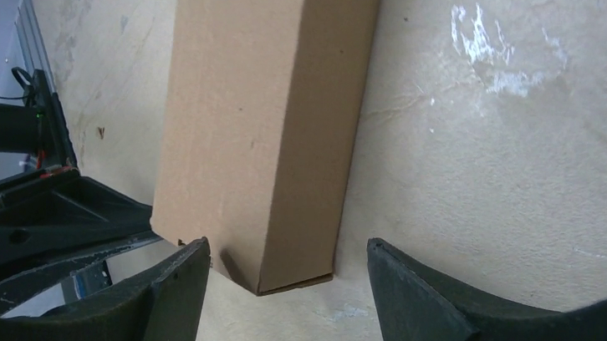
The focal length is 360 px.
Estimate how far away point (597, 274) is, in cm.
11.4
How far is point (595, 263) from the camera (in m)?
0.11
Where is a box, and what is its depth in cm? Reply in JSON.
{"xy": [275, 25], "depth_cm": 13.9}
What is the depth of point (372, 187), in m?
0.17
